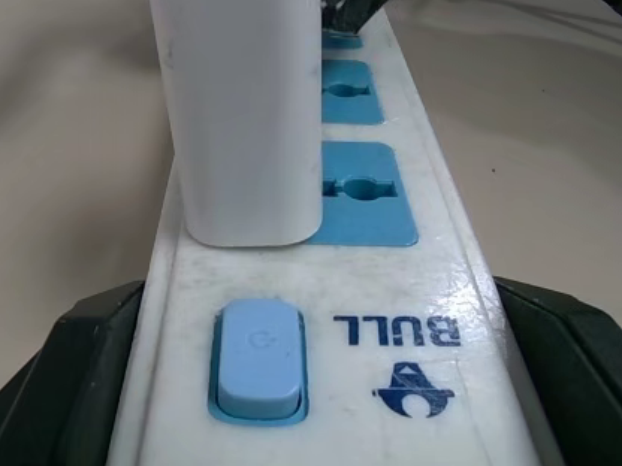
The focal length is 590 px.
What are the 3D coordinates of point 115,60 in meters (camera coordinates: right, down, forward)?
(-0.071, -0.063, 0.212)

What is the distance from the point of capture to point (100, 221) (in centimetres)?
14.5

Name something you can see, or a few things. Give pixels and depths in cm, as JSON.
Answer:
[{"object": "blue switch", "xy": [257, 362], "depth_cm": 7.4}]

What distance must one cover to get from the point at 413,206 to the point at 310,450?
5.2 centimetres

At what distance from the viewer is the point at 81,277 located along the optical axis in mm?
130

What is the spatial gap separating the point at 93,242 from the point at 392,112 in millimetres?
77

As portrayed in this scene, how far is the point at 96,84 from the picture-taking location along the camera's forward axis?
7.79 inches

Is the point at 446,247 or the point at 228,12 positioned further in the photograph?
the point at 446,247

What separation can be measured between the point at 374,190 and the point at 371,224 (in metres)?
0.012

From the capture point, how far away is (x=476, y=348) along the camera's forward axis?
0.083 metres

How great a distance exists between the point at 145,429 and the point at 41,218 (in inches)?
3.66

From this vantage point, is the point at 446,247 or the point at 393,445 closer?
the point at 393,445

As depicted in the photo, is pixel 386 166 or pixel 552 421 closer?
pixel 552 421

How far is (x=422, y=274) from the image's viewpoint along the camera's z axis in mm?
94

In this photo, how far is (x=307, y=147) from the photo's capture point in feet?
0.283

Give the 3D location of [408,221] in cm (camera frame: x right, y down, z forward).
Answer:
(1.7, -0.2, 10.3)

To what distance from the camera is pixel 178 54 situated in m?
0.075

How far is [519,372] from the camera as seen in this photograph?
81 millimetres
